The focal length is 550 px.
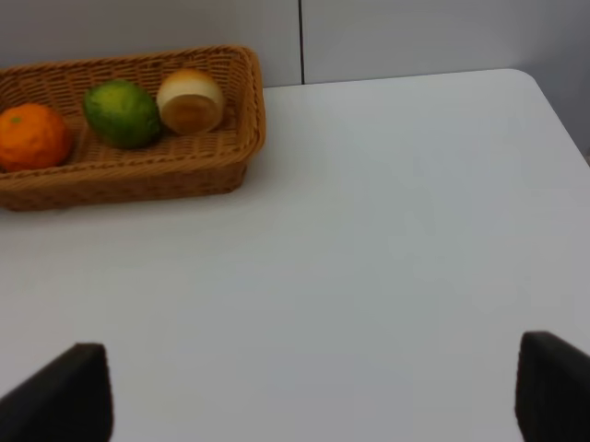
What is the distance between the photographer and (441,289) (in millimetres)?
451

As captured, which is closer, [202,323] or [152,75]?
[202,323]

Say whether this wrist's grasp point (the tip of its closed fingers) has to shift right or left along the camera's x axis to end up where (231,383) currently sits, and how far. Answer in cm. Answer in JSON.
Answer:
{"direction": "left", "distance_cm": 5.0}

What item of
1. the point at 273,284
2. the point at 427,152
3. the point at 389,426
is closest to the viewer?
the point at 389,426

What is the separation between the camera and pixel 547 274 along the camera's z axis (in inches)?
17.91

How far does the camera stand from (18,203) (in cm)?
53.2

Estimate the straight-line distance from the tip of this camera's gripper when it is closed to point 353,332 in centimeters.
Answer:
31.4

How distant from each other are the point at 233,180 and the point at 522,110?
1.079 feet

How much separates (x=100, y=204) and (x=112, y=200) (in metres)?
0.015

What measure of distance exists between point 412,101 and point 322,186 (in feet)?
0.576

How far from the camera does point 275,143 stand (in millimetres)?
600

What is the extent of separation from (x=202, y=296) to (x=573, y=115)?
55.7 cm

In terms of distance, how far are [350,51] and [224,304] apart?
0.351m

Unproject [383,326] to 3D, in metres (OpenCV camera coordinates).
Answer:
(0.070, 0.079, 0.430)

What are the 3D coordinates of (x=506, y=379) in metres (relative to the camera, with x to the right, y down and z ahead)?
(0.149, 0.109, 0.393)

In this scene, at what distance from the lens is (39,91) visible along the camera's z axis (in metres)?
0.641

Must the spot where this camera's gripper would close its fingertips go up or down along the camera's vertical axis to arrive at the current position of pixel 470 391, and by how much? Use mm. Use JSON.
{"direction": "down", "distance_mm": 85}

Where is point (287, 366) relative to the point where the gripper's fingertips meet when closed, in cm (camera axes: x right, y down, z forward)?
(-1.0, 7.4, 29.1)

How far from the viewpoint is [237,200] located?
540 mm

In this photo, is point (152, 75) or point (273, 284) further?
point (152, 75)

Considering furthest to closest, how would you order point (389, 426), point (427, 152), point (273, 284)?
1. point (427, 152)
2. point (273, 284)
3. point (389, 426)

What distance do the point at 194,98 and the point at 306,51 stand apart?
0.518ft

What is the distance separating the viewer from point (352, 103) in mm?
643

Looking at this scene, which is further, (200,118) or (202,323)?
(200,118)

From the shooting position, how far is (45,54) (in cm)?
63.6

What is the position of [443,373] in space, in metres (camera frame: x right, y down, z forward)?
(0.107, 0.106, 0.400)

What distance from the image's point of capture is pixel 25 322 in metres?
0.454
